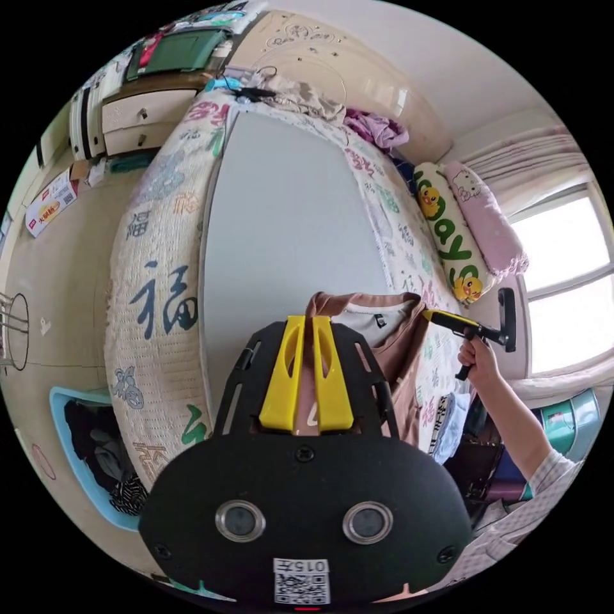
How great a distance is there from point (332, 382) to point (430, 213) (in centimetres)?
125.5

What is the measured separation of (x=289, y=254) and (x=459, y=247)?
1.01m

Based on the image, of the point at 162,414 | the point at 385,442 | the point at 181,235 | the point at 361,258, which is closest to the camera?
the point at 385,442

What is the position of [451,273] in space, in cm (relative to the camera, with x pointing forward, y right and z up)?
(84.5, 84.2, 23.3)

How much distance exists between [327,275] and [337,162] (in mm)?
485

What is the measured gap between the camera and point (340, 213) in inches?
16.72

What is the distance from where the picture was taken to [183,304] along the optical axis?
22.4 centimetres

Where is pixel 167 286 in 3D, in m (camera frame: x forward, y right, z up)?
(0.214, -0.208, 0.039)

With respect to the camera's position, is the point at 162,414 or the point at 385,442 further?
the point at 162,414

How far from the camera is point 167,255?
217 mm

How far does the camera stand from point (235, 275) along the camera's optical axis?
0.26m

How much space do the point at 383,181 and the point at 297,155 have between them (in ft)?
1.72

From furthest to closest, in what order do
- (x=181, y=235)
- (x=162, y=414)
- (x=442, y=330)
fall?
(x=442, y=330) > (x=181, y=235) > (x=162, y=414)

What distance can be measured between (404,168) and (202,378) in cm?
155.8

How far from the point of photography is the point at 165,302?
0.21m

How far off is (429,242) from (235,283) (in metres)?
1.03

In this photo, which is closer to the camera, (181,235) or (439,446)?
(181,235)

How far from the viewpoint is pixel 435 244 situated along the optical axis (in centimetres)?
88.7

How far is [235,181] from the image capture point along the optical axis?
0.28 meters

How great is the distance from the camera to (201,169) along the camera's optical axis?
255mm

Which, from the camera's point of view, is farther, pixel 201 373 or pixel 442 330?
pixel 442 330

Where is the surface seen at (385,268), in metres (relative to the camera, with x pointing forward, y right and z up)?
(0.480, 0.220, 0.126)

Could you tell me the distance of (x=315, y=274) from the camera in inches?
13.28
